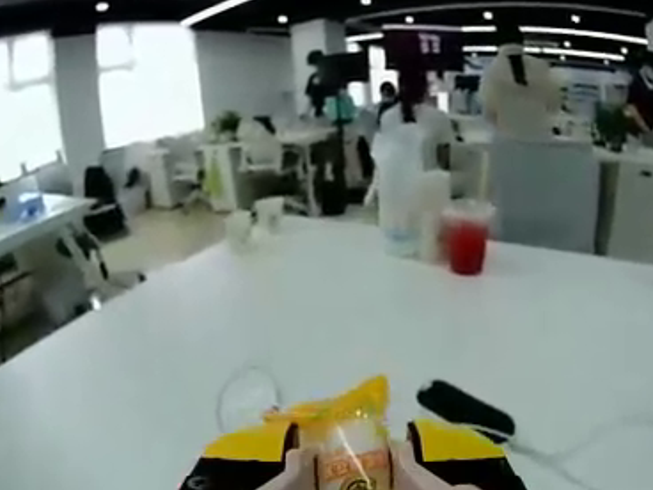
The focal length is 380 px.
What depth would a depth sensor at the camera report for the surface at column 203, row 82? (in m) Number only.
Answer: 5.25
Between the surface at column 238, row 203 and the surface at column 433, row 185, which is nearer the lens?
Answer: surface at column 433, row 185
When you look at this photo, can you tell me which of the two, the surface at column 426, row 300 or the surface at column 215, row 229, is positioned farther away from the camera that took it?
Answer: surface at column 215, row 229
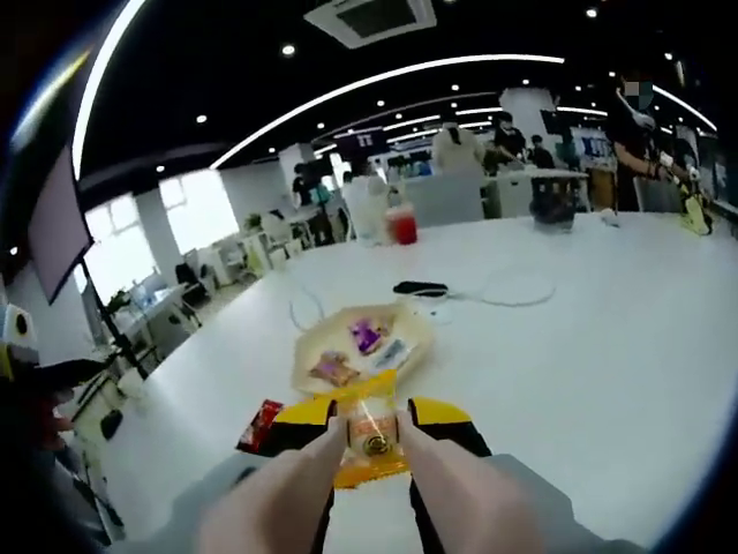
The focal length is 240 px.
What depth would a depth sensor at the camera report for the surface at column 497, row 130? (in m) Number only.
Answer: 2.90
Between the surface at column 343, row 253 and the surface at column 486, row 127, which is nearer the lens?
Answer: surface at column 343, row 253
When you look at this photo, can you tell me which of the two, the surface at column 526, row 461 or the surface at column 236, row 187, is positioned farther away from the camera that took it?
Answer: surface at column 236, row 187
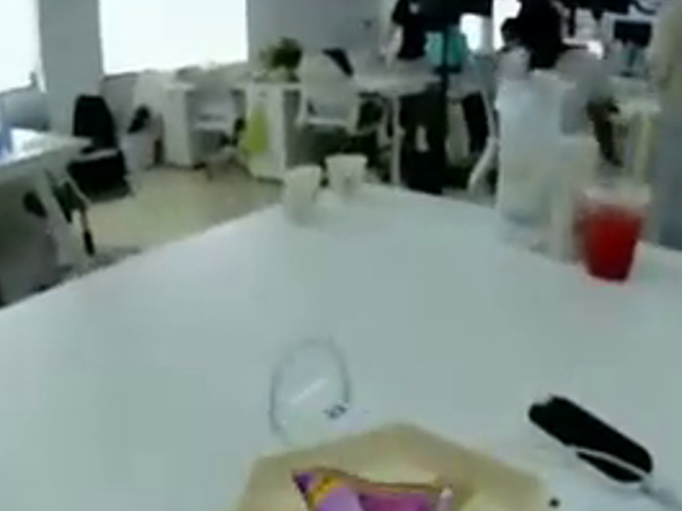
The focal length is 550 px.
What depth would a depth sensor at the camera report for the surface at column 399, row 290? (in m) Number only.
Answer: 0.68
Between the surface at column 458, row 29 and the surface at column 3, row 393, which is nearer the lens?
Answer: surface at column 3, row 393
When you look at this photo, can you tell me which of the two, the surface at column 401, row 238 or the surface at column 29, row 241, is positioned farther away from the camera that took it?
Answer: surface at column 29, row 241
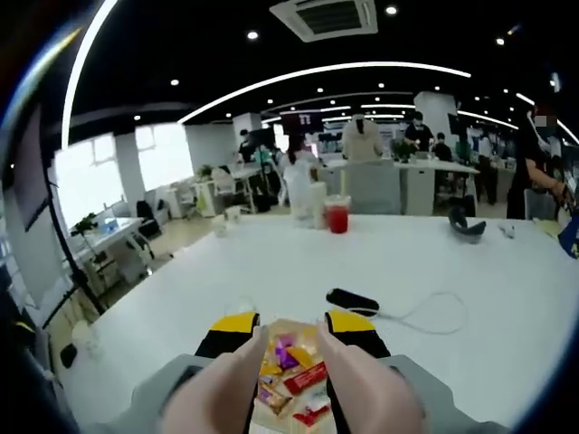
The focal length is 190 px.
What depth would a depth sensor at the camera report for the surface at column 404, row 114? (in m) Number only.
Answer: 4.79
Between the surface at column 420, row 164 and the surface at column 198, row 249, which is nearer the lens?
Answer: surface at column 198, row 249
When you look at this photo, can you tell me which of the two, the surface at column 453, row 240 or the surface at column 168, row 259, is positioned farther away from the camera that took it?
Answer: surface at column 168, row 259
